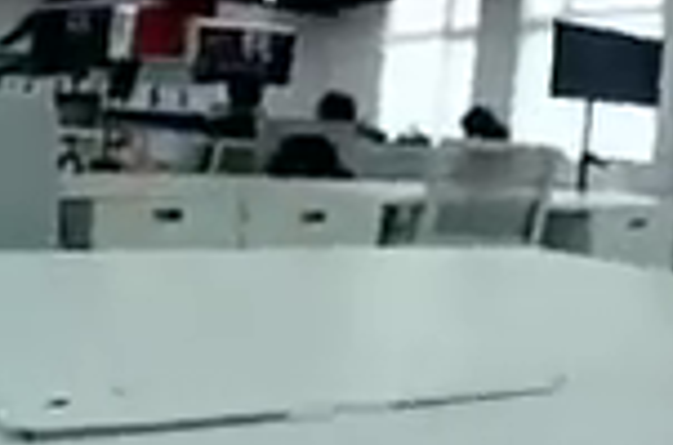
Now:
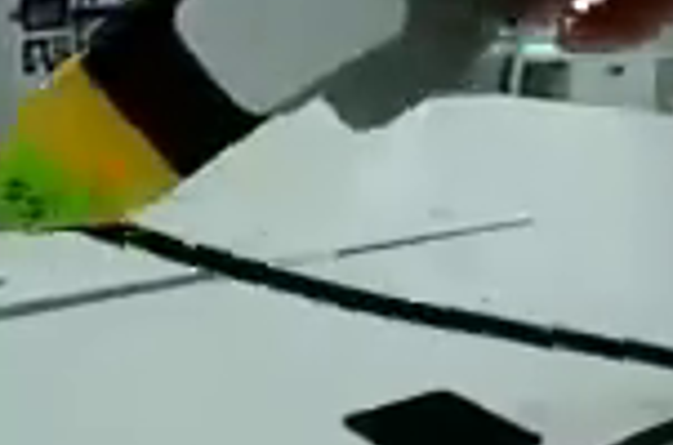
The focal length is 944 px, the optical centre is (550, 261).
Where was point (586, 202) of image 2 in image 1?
[624, 367]
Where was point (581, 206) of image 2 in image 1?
[620, 372]
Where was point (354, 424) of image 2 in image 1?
out of view
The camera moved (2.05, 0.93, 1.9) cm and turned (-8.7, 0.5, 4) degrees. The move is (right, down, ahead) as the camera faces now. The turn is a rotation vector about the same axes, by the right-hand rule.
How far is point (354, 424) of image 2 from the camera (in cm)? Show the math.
Same point in image 1: out of view, so can't triangulate
Estimated depth ≈ 24.7 cm
